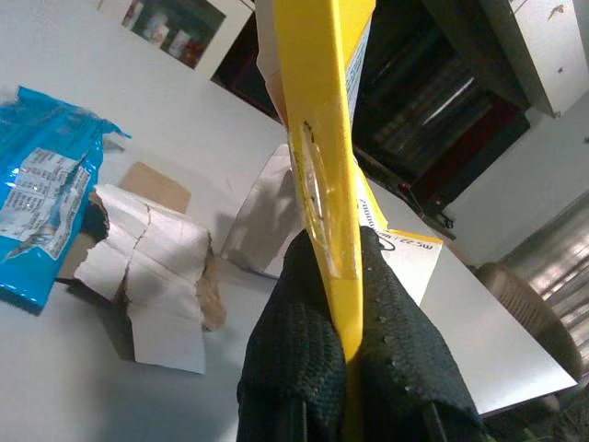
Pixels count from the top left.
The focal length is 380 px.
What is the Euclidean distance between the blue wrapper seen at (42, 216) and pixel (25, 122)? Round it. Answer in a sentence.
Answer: From the blue wrapper seen at (42, 216) to pixel (25, 122) it is 4 in.
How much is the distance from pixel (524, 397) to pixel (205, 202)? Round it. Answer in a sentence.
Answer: Taking depth into account, pixel (524, 397) and pixel (205, 202) are 20 in apart.
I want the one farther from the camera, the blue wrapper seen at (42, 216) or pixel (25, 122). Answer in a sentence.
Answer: Comparing how far the blue wrapper seen at (42, 216) and pixel (25, 122) are from the camera, the farther is pixel (25, 122).
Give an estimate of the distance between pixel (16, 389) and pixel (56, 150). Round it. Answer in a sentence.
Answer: Between pixel (16, 389) and pixel (56, 150), the distance is 5 in.
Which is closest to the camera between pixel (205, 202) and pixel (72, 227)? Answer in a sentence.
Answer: Out of pixel (205, 202) and pixel (72, 227), closest to the camera is pixel (72, 227).
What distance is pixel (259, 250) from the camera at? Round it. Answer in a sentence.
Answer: The depth of pixel (259, 250) is 11 in.
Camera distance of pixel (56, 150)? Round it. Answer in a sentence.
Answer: The distance between the lens and pixel (56, 150) is 8 in.
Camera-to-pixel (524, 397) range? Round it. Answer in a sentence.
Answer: Looking through the camera, pixel (524, 397) is about 20 in away.
